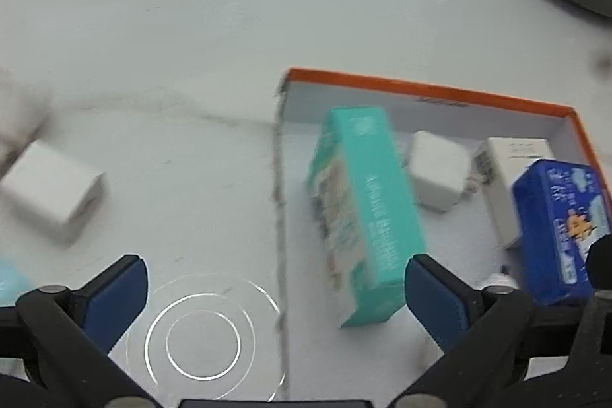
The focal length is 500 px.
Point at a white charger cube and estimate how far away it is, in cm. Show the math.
Position in the image: (438, 169)
Opposite edges: (431, 132), (454, 205)
Size in the image = sqrt((454 - 431)**2 + (205 - 132)**2) = 77 px
Physical size ~ 5.0 cm
Distance from the camera = focal length * physical size / size in the image = 500 * 5.0 / 77 = 32.5 cm
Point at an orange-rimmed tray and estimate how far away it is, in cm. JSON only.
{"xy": [424, 96], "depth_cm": 31.8}
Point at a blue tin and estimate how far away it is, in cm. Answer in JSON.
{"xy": [563, 222], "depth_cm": 25.4}
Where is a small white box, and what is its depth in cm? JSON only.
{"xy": [510, 156], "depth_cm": 31.7}
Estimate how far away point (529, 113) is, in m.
0.333
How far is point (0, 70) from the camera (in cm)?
25.8
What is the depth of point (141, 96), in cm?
33.3
